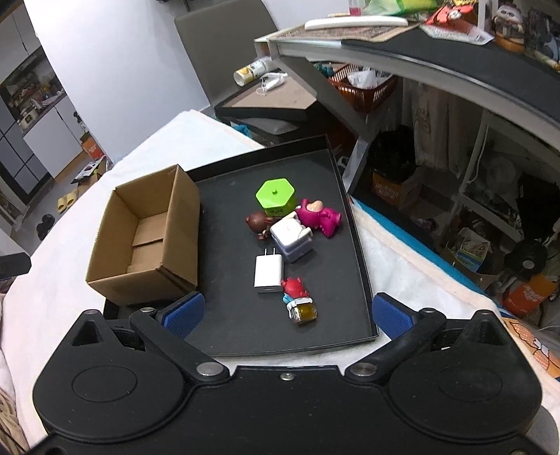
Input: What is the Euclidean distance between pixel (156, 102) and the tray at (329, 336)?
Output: 67.2 in
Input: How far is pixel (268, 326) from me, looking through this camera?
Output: 12.1 in
